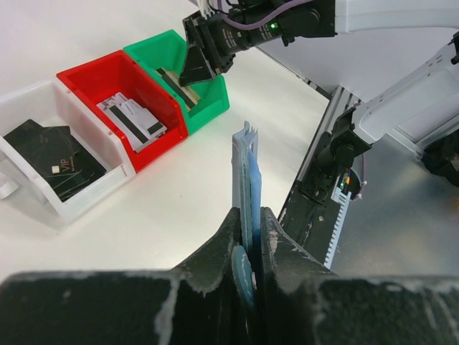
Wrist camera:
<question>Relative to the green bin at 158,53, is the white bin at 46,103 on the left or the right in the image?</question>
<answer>left</answer>
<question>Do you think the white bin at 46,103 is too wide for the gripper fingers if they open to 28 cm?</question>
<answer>No.</answer>
